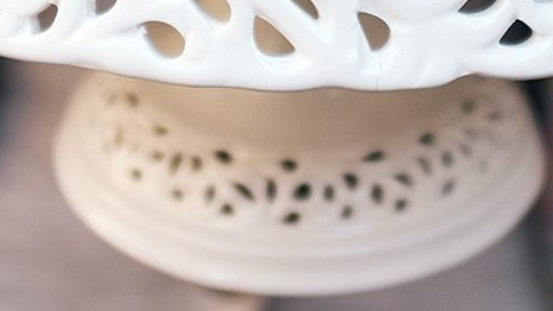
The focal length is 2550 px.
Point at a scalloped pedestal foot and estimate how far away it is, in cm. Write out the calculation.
Location: (297, 179)
Endpoints: (58, 175), (541, 179)
Apparent size = sqrt((541 - 58)^2 + (179 - 175)^2) = 483 px
Physical size: about 13.5 cm
Depth = focal length * physical size / apparent size = 2550 * 13.5 / 483 = 71.3 cm
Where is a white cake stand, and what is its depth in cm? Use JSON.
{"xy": [297, 5], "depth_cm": 61.2}
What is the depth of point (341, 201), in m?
0.70
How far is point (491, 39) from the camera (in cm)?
60.3
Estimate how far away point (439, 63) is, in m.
0.60
